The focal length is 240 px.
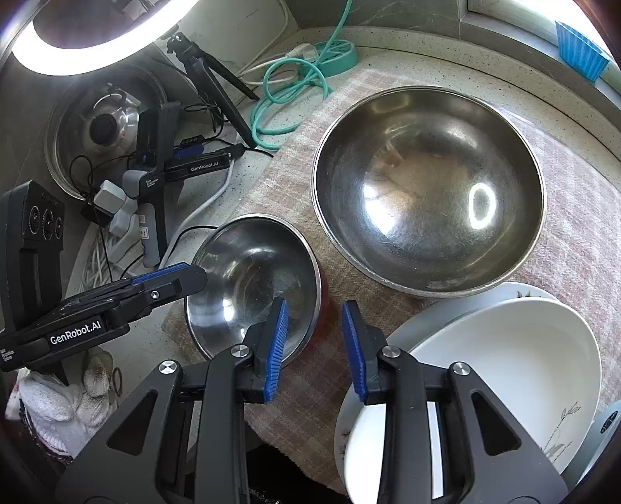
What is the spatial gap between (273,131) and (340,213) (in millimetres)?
238

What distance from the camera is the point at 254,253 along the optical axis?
7.11 inches

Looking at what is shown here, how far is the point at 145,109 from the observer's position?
0.371m

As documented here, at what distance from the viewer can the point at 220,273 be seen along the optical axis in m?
0.178

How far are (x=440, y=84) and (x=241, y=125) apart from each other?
0.992ft

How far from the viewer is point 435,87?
0.125m

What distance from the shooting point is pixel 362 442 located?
0.097 meters

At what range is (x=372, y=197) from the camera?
150 mm

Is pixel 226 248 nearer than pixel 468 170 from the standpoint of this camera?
No

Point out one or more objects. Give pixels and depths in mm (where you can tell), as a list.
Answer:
- ring light (78,39)
- large steel bowl (426,189): 142 mm
- pink checked cloth (330,387): 161 mm

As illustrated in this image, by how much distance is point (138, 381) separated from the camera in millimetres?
258

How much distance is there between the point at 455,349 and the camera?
10.1 cm

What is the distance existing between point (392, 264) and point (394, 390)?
0.082m

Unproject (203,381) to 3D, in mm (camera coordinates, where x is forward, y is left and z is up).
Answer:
(66, 37, -47)

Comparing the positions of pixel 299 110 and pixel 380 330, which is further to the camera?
pixel 299 110

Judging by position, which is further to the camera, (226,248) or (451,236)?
(226,248)

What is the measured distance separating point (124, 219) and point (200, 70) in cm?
28.4

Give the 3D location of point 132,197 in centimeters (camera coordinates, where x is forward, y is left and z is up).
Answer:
(23.5, 22.4, 6.0)
